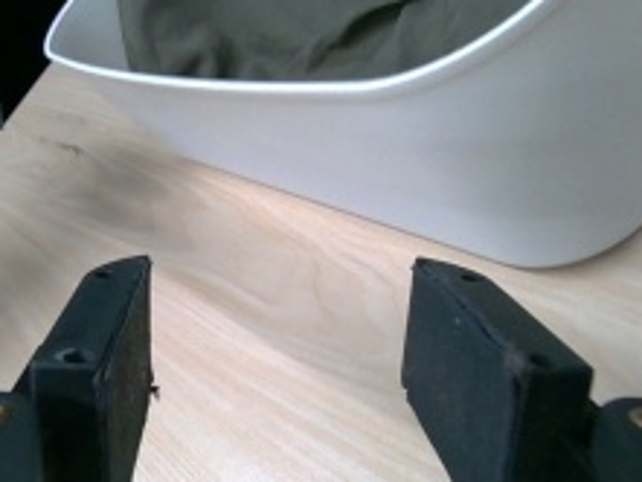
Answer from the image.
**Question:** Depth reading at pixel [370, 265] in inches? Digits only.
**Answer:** 9.5

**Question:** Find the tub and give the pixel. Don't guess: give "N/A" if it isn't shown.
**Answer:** [501, 140]

